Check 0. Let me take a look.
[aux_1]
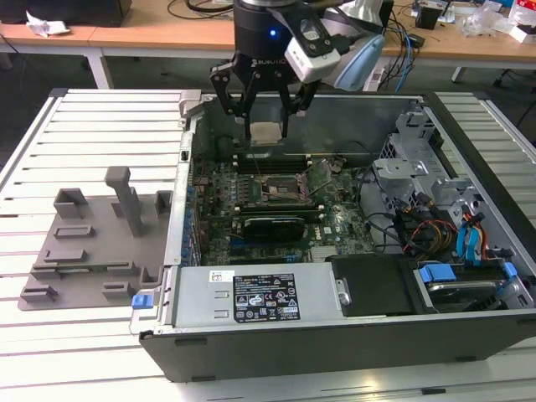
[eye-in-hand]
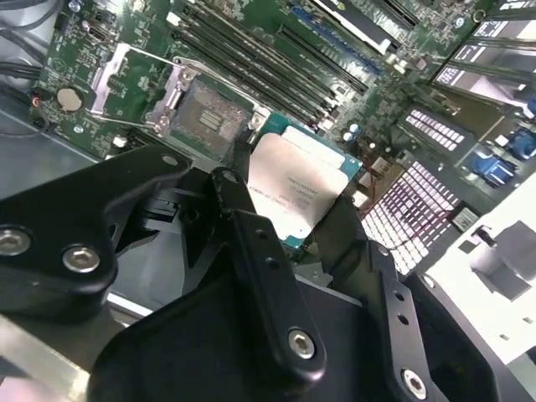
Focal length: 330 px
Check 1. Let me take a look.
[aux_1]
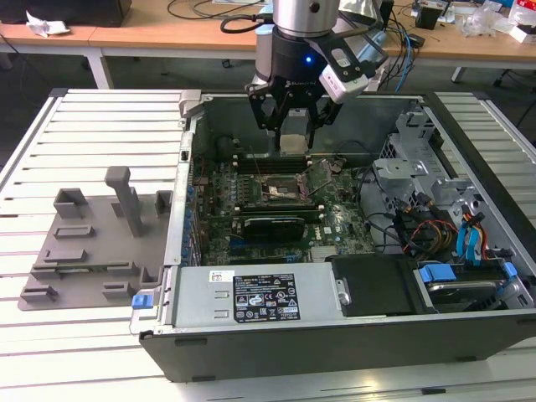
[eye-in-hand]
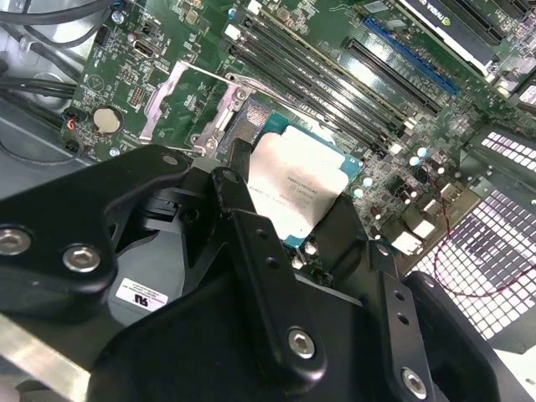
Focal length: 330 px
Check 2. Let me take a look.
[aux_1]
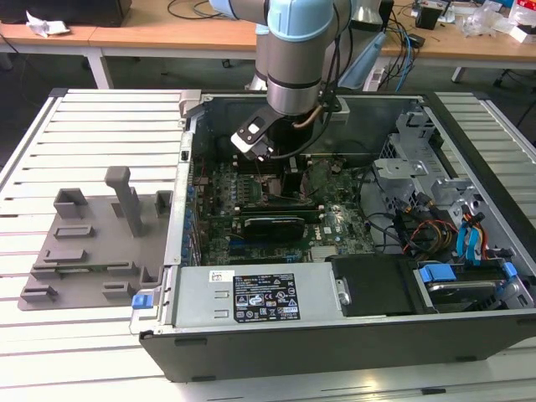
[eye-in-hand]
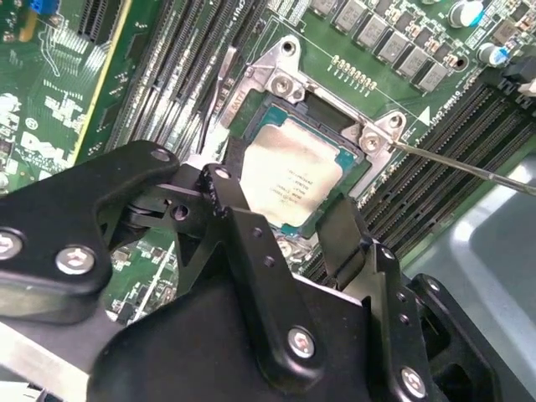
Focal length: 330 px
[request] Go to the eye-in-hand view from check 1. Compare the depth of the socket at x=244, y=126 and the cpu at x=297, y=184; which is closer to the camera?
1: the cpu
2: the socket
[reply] 1
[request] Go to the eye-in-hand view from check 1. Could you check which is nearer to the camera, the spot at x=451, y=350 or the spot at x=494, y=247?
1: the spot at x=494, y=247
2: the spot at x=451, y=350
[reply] 2
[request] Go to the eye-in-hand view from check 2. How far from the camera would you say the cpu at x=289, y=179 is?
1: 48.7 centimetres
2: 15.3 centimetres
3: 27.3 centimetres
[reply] 2
